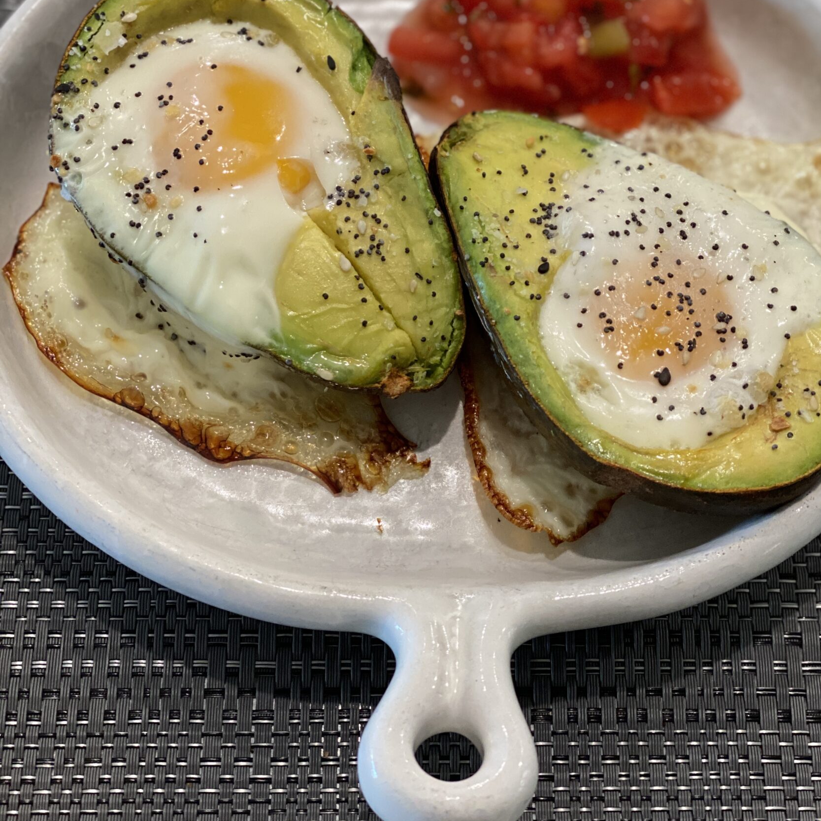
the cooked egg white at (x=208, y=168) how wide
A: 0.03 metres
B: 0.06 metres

B: 0.06 metres

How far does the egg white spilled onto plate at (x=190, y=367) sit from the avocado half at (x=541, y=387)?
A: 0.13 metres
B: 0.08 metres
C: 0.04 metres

B: 0.08 metres

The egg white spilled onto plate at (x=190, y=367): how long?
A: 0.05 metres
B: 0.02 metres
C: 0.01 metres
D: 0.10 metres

D: 0.10 metres

